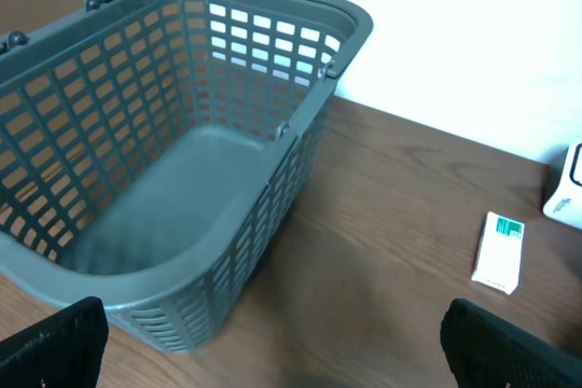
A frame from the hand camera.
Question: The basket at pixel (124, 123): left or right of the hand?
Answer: Left.

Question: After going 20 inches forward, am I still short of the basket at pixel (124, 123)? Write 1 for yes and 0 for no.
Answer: 0

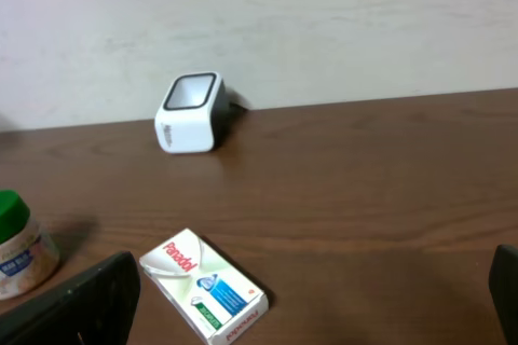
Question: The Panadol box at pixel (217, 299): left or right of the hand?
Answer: Left.

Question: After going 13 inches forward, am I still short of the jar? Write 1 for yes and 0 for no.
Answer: 0

